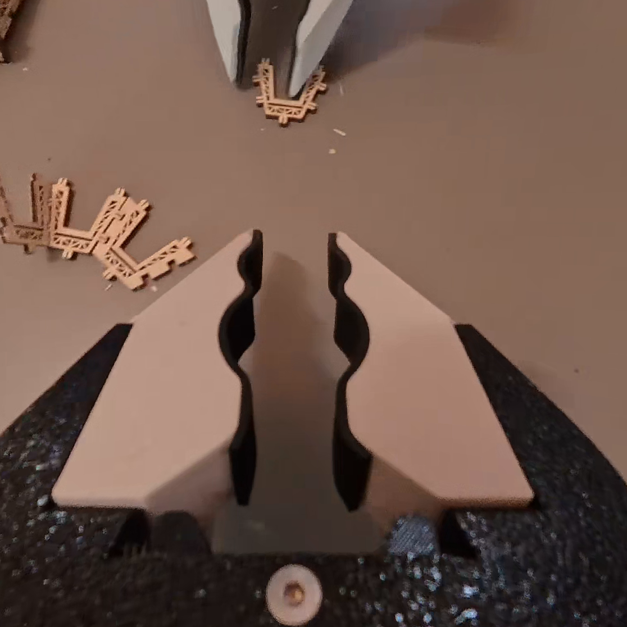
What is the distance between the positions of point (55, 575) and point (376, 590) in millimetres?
38

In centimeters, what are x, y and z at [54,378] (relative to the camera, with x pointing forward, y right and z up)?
(15.7, -9.1, -2.2)

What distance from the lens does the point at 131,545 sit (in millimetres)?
62

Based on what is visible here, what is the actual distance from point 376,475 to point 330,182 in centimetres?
13.3

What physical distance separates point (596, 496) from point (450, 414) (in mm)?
22

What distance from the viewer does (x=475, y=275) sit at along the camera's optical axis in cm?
17.4

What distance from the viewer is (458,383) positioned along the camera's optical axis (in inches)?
3.31

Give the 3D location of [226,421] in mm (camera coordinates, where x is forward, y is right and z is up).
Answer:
(75, -14, -17)

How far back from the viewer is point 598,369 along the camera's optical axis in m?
0.168

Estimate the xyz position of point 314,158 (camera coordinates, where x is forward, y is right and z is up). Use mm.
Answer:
(181, 0, 65)

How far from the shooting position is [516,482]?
0.069 metres

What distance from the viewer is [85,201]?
0.171m

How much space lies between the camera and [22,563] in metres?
0.057

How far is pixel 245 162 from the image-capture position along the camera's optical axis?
17.9cm

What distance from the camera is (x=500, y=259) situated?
0.176 meters
